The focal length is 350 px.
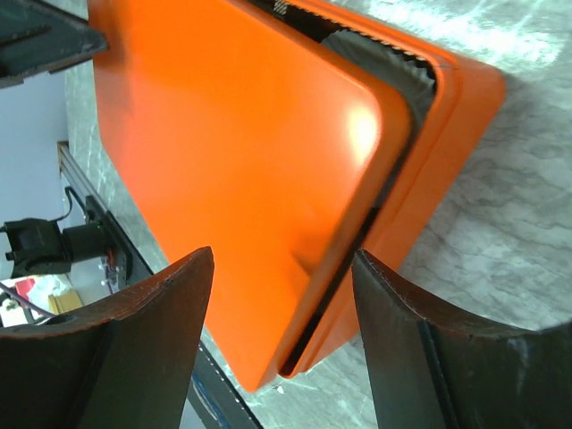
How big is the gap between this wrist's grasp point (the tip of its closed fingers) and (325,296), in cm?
3.5

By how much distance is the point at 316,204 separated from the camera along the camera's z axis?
14.5cm

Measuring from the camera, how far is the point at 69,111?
2.230 feet

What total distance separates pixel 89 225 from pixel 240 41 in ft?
1.856

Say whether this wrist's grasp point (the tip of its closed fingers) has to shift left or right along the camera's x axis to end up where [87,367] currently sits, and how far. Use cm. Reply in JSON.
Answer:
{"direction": "left", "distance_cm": 3.1}

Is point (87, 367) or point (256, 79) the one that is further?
point (256, 79)

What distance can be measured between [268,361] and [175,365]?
99 mm

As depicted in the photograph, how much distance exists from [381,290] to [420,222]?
9.5 centimetres

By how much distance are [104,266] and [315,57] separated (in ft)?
2.234

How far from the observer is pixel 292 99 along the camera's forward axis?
0.475ft

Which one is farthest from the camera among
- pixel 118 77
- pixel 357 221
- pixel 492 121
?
pixel 118 77

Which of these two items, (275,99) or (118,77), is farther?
(118,77)

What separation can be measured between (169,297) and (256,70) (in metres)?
0.107

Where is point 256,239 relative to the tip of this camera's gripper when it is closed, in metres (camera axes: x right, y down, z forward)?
(-0.013, -0.005, 0.031)

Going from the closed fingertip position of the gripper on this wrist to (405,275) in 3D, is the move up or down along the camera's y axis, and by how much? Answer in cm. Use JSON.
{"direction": "down", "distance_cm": 1.9}

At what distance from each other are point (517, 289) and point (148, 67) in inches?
10.05

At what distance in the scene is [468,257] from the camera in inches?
7.13

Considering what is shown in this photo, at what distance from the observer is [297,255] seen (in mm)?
159

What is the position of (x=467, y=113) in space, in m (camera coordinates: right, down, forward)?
(0.068, -0.038, 0.136)

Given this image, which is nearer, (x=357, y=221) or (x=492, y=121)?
(x=357, y=221)

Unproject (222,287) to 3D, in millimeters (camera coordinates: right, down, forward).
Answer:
(-44, 46, 218)

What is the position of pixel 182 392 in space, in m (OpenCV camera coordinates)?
(-0.035, 0.058, 0.112)

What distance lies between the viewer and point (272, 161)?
16.1 cm

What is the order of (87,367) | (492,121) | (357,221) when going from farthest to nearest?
(492,121) > (357,221) > (87,367)

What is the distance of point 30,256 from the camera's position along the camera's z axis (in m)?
0.514

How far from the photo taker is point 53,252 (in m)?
0.537

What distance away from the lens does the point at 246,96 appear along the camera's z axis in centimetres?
16.6
